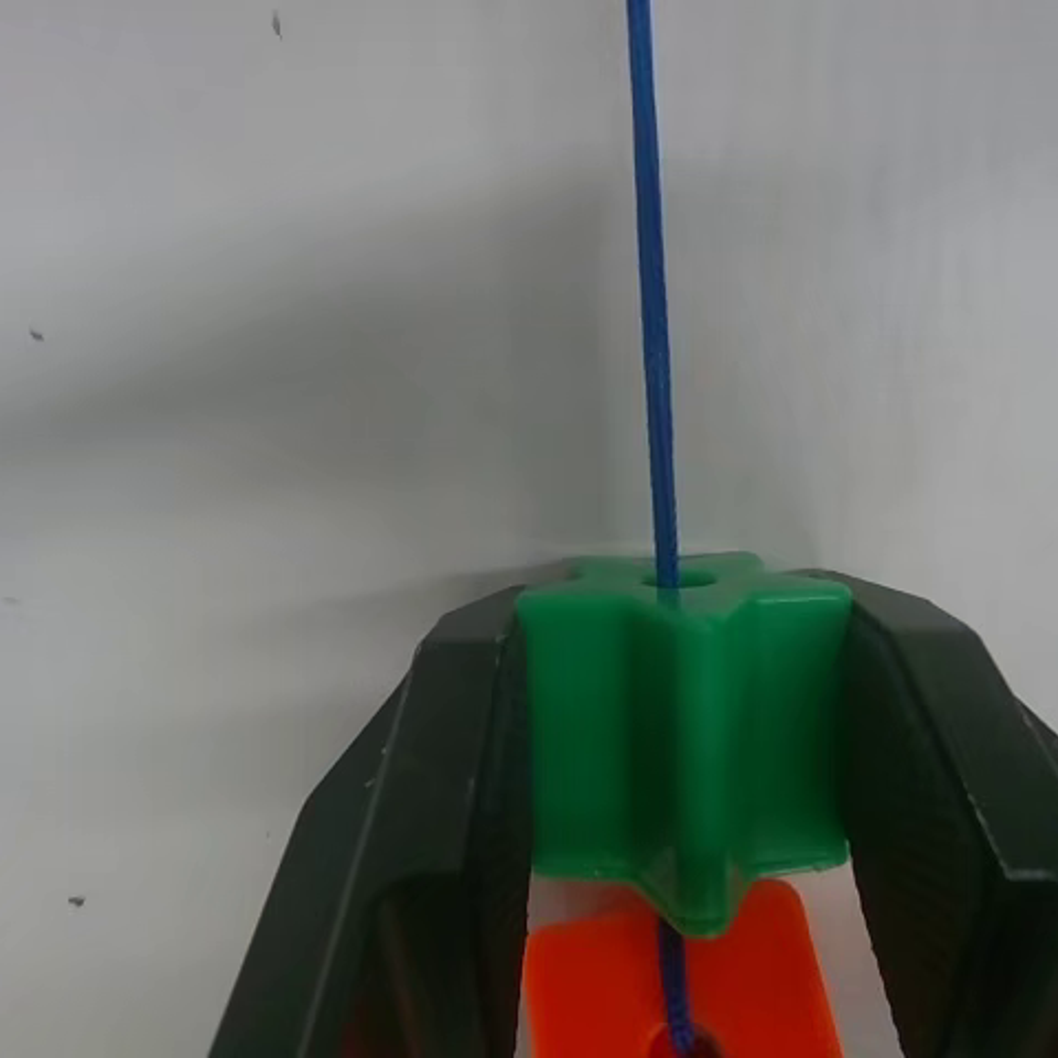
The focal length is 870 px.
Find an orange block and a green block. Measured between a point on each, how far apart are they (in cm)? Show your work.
Orange block: pixel (589, 968), depth ≈ 9.8 cm
Green block: pixel (682, 704), depth ≈ 7.4 cm
Offset across the image ≈ 3.6 cm
Depth offset = 9.8 - 7.4 = 2.4 cm
Straight-line distance = sqrt(offset across the image^2 + depth offset^2) = sqrt(3.6^2 + 2.4^2) = 4.3 cm
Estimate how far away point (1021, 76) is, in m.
0.09
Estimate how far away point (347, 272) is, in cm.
9.8
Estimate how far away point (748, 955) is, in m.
0.10
